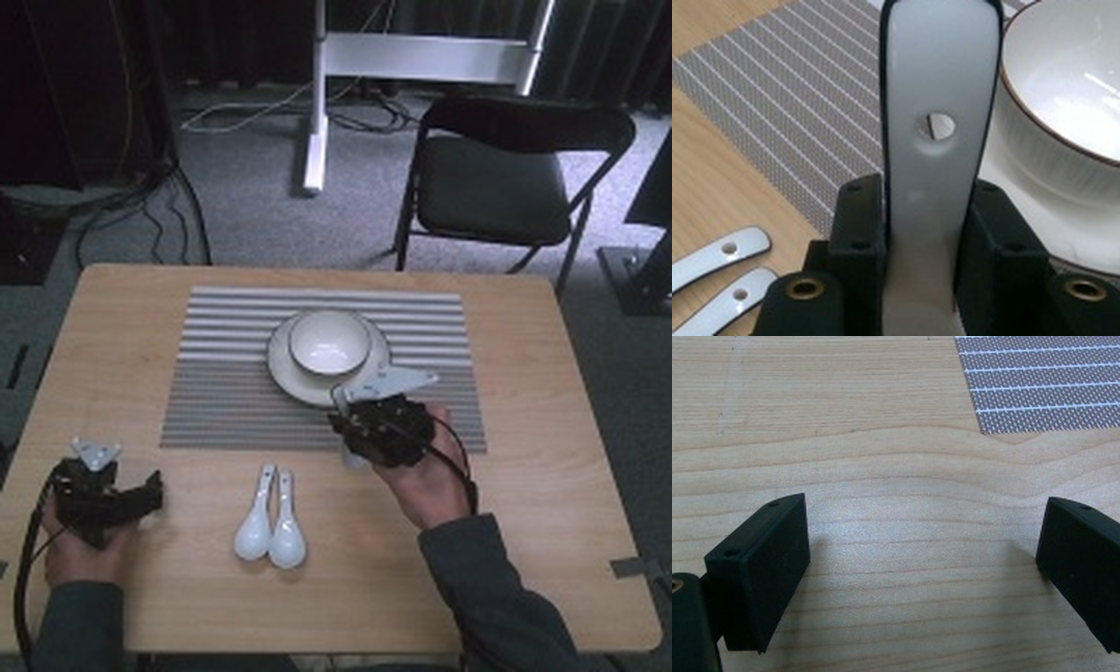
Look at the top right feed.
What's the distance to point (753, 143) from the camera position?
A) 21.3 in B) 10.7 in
B) 10.7 in
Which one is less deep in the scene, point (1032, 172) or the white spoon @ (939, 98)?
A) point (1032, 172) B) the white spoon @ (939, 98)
B) the white spoon @ (939, 98)
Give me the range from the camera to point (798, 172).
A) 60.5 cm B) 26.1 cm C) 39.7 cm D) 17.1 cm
B) 26.1 cm
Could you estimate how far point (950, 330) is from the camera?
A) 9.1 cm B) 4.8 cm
A) 9.1 cm
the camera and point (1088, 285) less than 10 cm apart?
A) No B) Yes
B) Yes
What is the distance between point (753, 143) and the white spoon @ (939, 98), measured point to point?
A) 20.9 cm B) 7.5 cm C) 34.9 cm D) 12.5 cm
A) 20.9 cm
